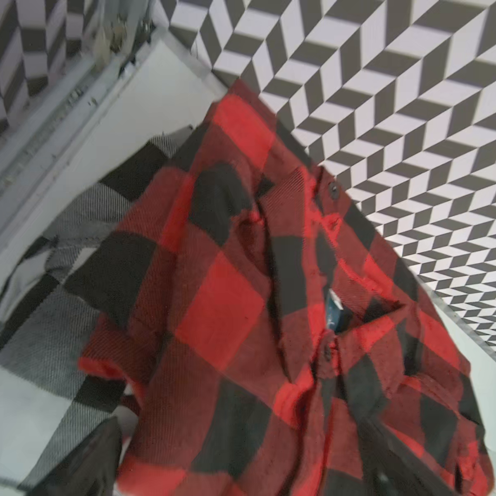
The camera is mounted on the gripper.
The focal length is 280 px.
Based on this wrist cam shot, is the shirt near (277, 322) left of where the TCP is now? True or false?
false
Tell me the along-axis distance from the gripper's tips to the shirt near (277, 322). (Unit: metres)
0.053
